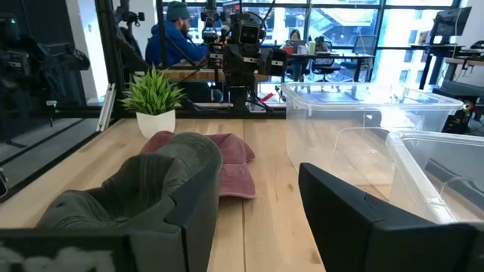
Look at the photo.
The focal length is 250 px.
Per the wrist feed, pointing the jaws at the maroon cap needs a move down.
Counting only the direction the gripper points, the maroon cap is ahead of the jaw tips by 9 inches.
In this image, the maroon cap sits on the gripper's left.
